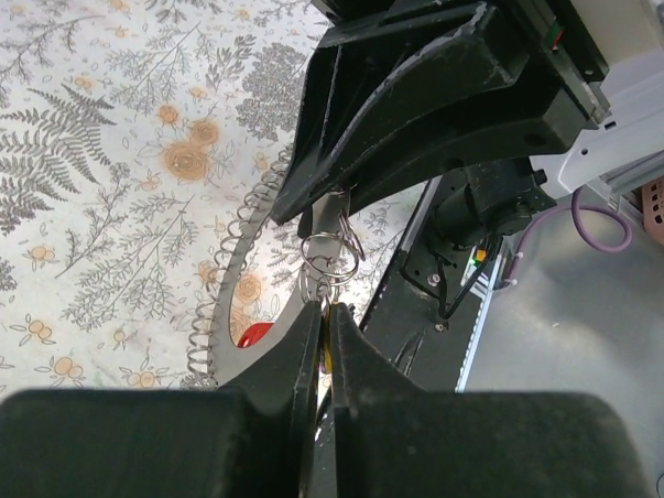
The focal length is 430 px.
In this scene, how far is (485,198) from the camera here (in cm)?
42.0

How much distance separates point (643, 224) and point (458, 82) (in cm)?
77.2

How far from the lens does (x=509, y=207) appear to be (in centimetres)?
40.9

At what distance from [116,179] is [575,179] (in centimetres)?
41.5

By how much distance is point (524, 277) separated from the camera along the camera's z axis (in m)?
0.56

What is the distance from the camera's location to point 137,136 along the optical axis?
1.369 ft

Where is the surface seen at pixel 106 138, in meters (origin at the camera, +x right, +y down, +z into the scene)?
(-0.213, -0.105, 0.404)

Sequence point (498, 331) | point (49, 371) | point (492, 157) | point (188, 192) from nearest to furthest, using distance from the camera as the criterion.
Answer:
point (492, 157) → point (49, 371) → point (188, 192) → point (498, 331)

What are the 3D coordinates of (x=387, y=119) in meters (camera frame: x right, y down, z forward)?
(0.019, -0.045, 0.150)

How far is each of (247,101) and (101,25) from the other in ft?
0.54

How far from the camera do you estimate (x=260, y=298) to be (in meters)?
0.41

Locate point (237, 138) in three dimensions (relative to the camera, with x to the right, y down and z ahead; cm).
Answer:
(-10.2, -11.9, 46.2)

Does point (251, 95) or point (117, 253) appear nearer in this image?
point (117, 253)

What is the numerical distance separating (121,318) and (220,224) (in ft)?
0.41

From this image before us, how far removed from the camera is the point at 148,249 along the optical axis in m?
0.38

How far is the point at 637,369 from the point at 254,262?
542 millimetres

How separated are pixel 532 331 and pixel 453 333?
12.5 cm

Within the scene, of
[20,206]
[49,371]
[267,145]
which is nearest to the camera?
[49,371]

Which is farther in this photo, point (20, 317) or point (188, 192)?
point (188, 192)

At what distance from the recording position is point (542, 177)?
381 mm

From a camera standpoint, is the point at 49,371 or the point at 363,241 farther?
the point at 363,241

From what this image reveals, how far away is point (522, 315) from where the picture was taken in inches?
20.84

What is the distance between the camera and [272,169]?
1.529ft
